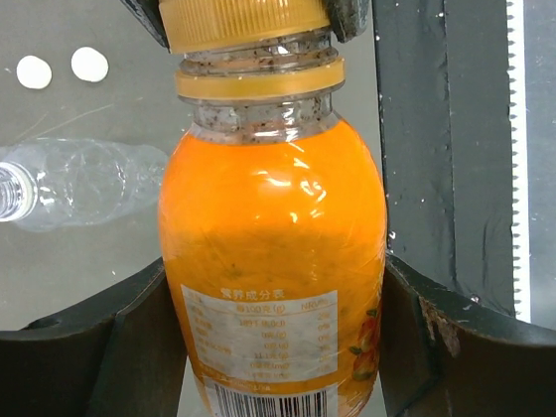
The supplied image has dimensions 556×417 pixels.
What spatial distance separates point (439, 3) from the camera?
1.127 ft

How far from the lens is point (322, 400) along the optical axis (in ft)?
0.34

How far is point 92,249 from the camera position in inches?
16.23

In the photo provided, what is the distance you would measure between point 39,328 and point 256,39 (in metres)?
0.07

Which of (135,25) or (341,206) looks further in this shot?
(135,25)

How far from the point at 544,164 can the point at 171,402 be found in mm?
376

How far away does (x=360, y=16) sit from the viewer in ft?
0.26

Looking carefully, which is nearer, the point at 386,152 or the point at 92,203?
the point at 92,203

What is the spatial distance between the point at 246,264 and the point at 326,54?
4.7cm

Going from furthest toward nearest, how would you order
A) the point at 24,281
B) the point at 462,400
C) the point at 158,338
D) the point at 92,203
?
the point at 24,281, the point at 92,203, the point at 158,338, the point at 462,400

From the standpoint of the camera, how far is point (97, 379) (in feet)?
0.23

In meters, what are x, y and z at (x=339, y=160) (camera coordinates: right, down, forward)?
(0.014, -0.011, 0.086)

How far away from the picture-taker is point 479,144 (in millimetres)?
352

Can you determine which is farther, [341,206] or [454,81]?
[454,81]

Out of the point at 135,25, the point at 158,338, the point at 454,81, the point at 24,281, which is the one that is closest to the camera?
the point at 158,338

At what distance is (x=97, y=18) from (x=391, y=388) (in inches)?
16.55

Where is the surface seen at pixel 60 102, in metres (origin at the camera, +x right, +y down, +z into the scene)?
(-0.225, -0.109, 0.397)

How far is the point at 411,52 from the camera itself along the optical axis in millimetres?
352

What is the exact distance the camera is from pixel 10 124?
405 mm

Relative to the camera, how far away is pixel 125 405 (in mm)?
80

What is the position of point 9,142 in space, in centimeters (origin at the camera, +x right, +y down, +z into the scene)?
(-28.6, -7.0, 40.8)

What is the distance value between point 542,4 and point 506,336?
0.39 metres

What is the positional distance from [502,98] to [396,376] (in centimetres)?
32.7
